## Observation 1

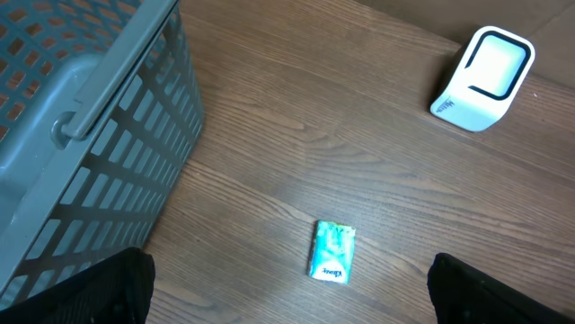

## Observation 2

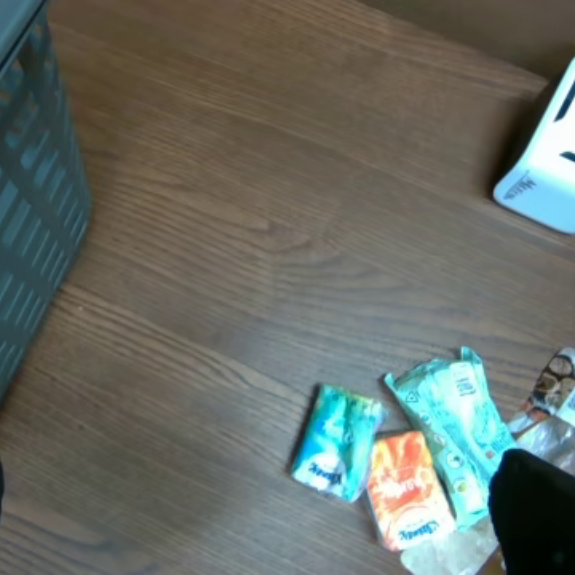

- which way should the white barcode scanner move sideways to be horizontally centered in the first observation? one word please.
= left
